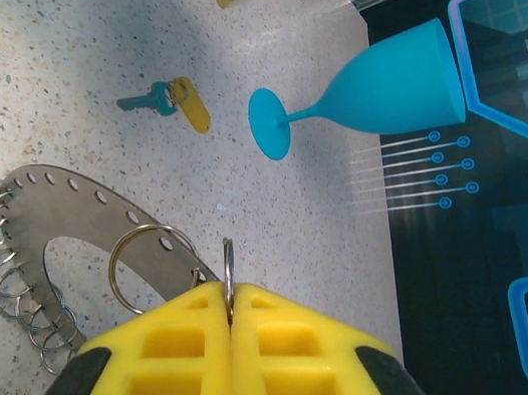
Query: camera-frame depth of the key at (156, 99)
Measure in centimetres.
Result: 27.9 cm.
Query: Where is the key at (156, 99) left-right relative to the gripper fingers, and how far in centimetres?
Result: 5.1 cm to the left.
